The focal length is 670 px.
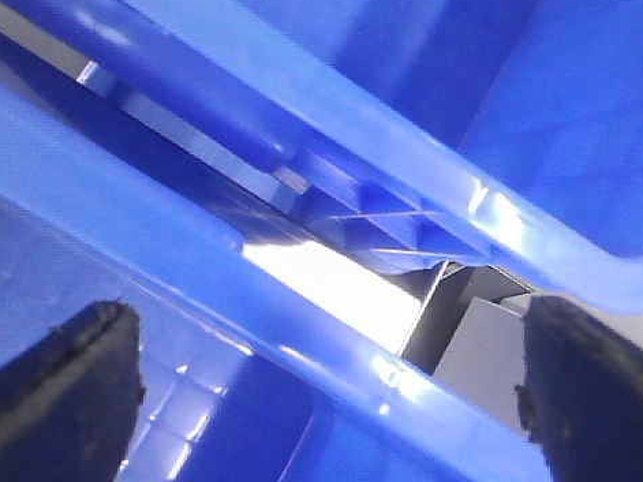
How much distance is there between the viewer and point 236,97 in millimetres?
177

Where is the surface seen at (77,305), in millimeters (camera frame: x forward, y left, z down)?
(308, 110, 29)

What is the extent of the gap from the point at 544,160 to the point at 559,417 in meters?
0.198

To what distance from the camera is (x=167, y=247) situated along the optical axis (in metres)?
0.154

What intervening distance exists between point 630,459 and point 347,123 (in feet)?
0.344

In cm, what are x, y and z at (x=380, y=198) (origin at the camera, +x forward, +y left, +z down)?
(23.9, -2.1, -1.5)

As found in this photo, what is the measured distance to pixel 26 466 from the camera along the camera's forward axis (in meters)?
0.080

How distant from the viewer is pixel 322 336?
6.52 inches

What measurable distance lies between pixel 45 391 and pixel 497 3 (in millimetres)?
367

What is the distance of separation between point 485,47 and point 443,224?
21.5cm

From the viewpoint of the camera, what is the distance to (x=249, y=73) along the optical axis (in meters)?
0.160

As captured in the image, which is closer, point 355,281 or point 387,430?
point 387,430

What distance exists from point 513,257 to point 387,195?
0.059m

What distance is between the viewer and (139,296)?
0.316 metres

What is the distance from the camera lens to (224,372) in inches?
13.00

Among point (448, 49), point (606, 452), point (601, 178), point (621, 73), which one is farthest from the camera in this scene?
point (448, 49)

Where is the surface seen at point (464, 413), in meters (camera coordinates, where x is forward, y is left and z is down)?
(0.177, -0.037, 0.044)

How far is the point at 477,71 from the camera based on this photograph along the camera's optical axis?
0.383 m

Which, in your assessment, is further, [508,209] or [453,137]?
[453,137]

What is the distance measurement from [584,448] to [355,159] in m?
0.106

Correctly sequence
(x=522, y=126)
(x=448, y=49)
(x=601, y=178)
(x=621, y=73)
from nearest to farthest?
1. (x=601, y=178)
2. (x=621, y=73)
3. (x=522, y=126)
4. (x=448, y=49)

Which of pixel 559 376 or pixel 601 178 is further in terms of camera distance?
pixel 601 178

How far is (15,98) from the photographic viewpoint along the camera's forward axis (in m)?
0.147
